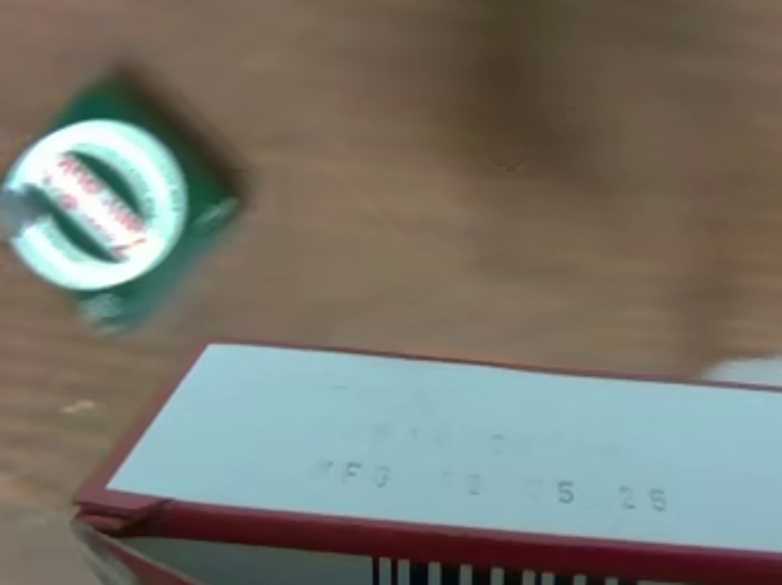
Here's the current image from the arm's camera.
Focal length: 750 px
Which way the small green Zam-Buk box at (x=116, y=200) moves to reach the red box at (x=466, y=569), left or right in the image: right.
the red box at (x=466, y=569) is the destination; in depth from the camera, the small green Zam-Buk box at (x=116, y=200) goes closer
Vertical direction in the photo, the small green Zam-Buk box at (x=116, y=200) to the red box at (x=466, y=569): down.
